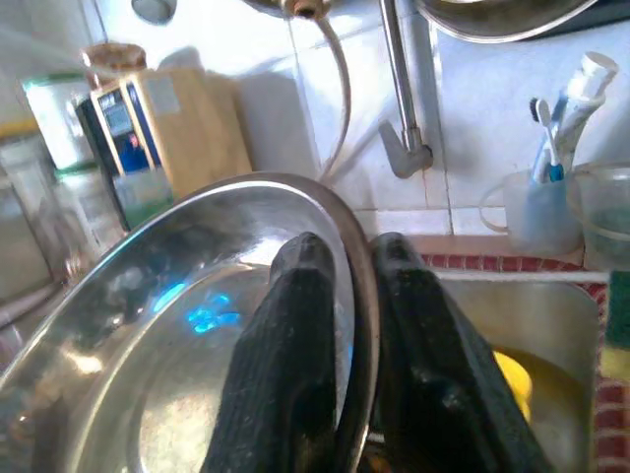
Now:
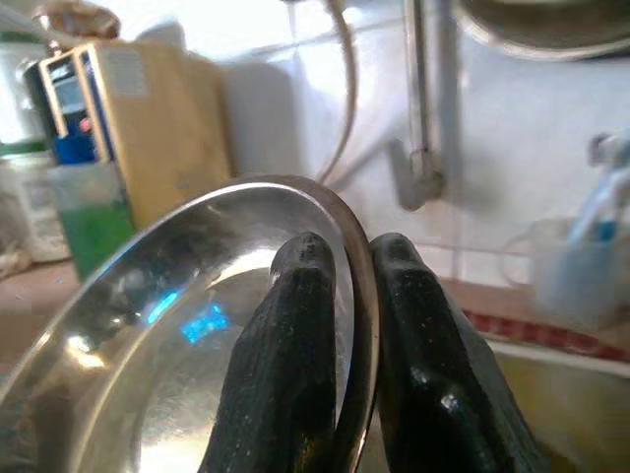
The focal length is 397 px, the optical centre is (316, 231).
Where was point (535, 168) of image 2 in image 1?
[502, 132]
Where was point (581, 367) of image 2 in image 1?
[546, 281]
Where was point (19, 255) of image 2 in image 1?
[81, 260]
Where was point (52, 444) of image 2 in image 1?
moved
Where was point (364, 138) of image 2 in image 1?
[362, 124]
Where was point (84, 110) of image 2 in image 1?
[131, 130]
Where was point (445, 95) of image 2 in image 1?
[423, 80]
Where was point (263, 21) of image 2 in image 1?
[266, 37]
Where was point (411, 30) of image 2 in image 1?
[391, 30]
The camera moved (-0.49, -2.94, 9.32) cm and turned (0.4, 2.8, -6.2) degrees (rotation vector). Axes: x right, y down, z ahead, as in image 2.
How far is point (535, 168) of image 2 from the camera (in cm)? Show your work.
Match in image 1: (502, 132)
Lens distortion: small
Corrected for the turn = (502, 132) rotated by (-0.4, -2.8, 6.2) degrees = (488, 156)
Parallax in x = 488 - 535 = -47 px
Pixels from centre = 488 - 316 = 172 px
Depth = (focal length * move right - pixels from centre * move ahead) / parallax = (397 * (-0.49) - 172 * 9.32) / (-47) = (-194.53 - 1603.04) / (-47) = -1797.57 / (-47) = 38.2 cm
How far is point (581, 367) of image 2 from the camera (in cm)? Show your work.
Match in image 1: (546, 281)
Lens distortion: small
Corrected for the turn = (546, 281) rotated by (-0.4, -2.8, 6.2) degrees = (514, 305)
Parallax in x = 514 - 581 = -67 px
Pixels from centre = 514 - 316 = 198 px
Depth = (focal length * move right - pixels from centre * move ahead) / parallax = (397 * (-0.49) - 198 * 9.32) / (-67) = (-194.53 - 1845.36) / (-67) = -2039.89 / (-67) = 30.4 cm
